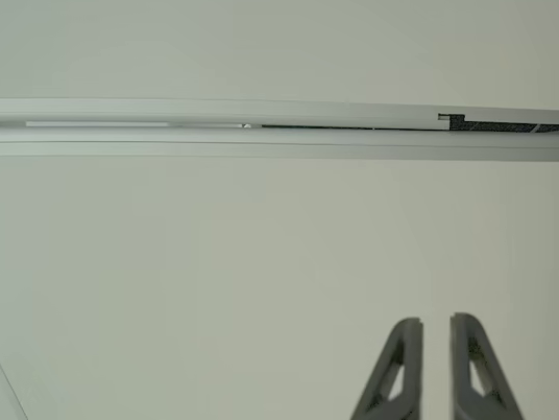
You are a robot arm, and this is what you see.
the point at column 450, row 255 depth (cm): 70.7
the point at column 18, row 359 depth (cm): 96.9
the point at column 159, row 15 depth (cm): 71.5
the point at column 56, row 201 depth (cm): 83.8
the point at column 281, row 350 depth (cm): 83.7
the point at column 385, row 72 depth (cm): 65.8
